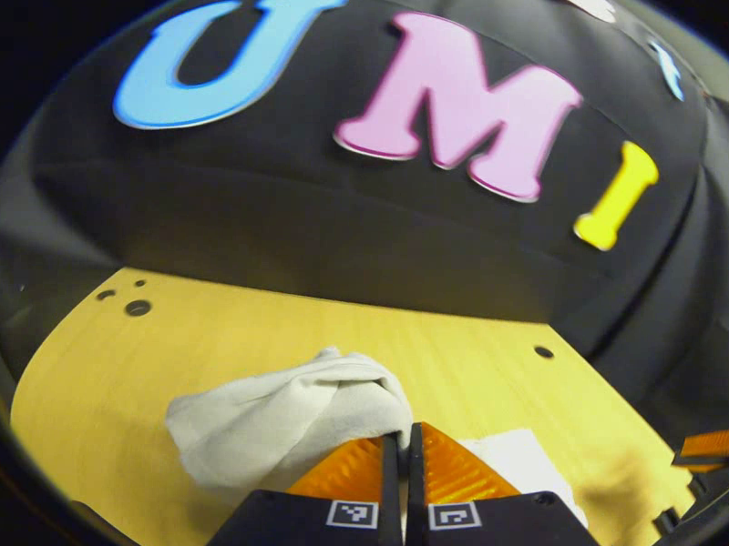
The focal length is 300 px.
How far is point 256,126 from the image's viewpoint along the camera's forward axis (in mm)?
301

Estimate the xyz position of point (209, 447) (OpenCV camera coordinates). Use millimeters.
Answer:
(-79, 90, 101)

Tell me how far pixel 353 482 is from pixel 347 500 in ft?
0.035

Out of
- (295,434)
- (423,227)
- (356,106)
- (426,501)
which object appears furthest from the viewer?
(423,227)

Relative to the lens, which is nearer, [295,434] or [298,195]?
[295,434]

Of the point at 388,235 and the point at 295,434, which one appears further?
the point at 388,235

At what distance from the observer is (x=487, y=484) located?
62 millimetres

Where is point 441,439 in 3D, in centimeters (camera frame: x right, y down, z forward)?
(3.0, 7.9, 10.0)

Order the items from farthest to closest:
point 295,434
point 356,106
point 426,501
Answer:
point 356,106, point 295,434, point 426,501

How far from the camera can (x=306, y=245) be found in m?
0.426

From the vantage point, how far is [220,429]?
108 millimetres

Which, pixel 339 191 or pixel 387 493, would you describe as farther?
pixel 339 191

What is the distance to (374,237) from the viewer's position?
1.373 feet

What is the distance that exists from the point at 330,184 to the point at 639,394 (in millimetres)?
901

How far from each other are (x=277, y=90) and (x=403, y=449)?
1.276 feet

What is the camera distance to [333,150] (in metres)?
0.327

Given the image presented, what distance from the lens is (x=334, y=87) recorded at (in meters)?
0.266

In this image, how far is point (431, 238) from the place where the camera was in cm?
42.0

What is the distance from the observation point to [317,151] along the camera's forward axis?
0.325m

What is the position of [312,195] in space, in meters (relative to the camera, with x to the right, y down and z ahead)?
(-0.071, -0.116, 0.368)

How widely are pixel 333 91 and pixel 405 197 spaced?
0.186 m

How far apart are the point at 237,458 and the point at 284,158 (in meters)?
0.344

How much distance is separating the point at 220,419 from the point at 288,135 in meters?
0.330
